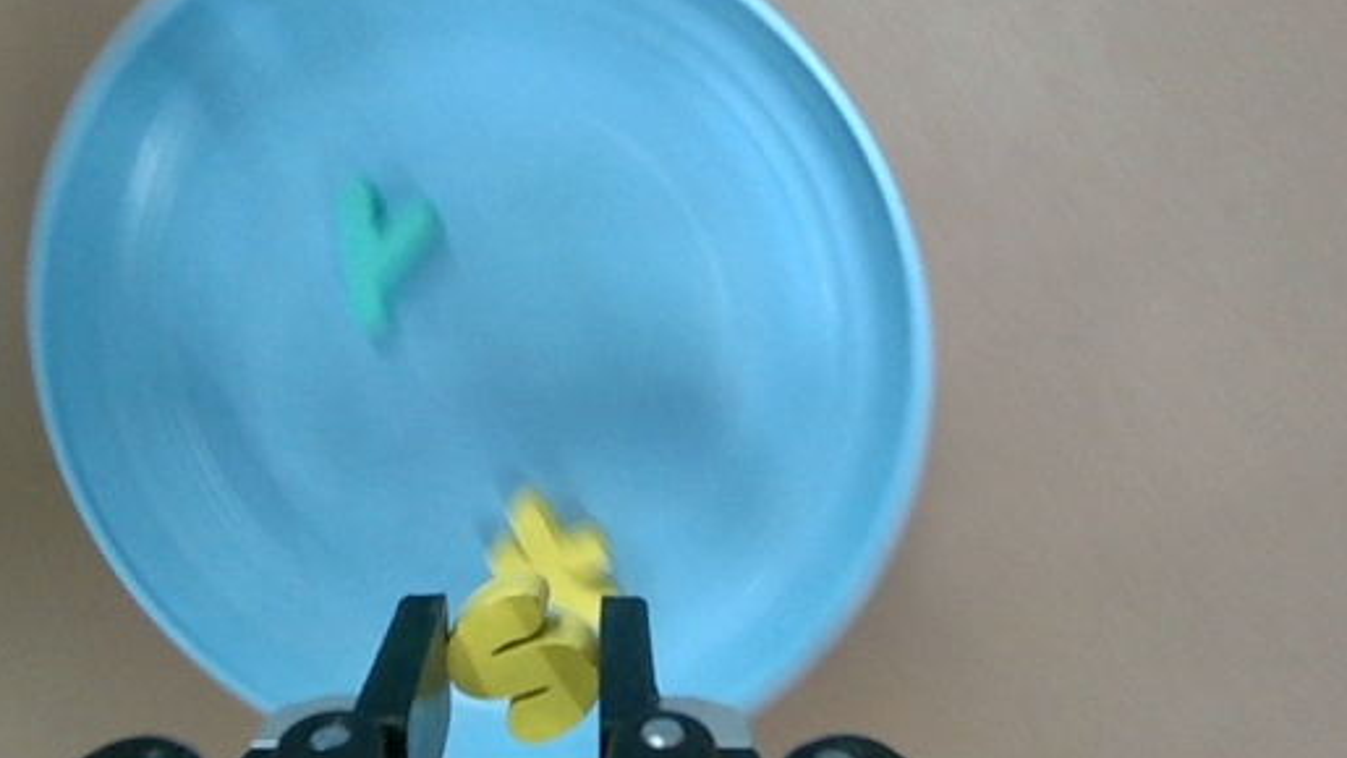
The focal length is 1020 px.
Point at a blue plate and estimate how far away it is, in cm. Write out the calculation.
Location: (660, 325)
Edge pixels: (29, 295), (924, 290)
Size in pixels = √((924 − 29)² + (295 − 290)²) = 895 px
Physical size ≈ 19.5 cm
Depth = focal length × physical size ÷ size in pixels = 1020 × 19.5 ÷ 895 = 22.2 cm
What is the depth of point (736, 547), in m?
0.233
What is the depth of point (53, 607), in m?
0.275
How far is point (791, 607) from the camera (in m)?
0.223
